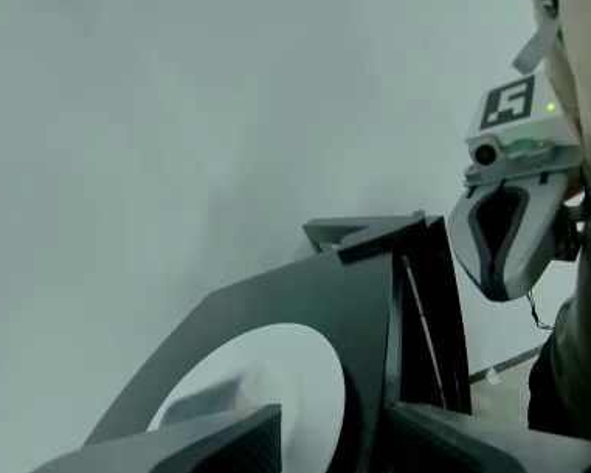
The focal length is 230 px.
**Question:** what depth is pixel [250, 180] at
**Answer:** 613 millimeters.

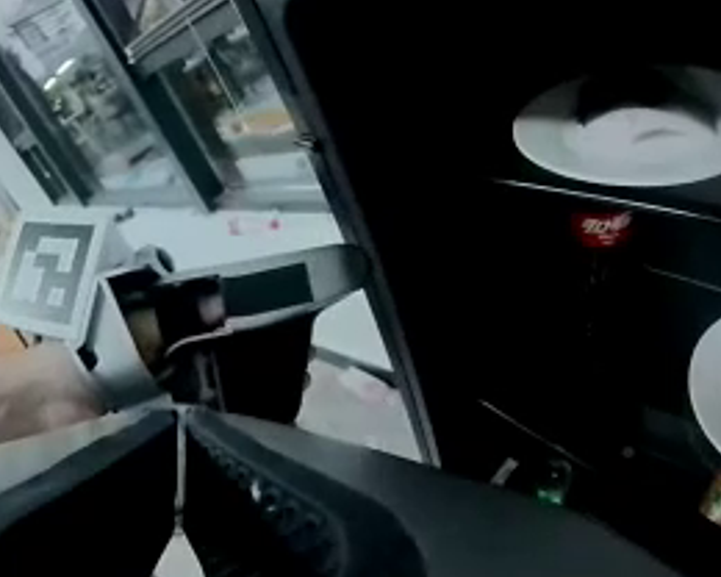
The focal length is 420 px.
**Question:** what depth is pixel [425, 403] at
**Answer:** 372 millimeters.

